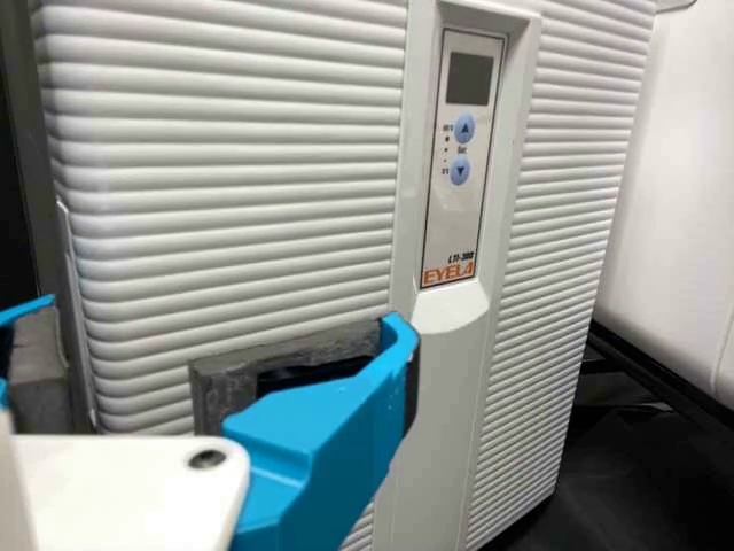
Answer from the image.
The spot at (655, 111) and the panel located at (458, 161) differ in depth, and the closer of them is the panel located at (458, 161).
Between the spot at (299, 195) and the spot at (444, 349), the one closer to the camera is the spot at (299, 195).
Of the spot at (668, 249) and the spot at (437, 21), the one farther from the camera is the spot at (668, 249).
The estimated depth of the spot at (110, 156) from the camera is 16 centimetres.
The distance from the camera to the spot at (529, 339) comes out to 32 centimetres.
The straight-line distance between the panel located at (458, 161) and the spot at (529, 339) is 13 centimetres.
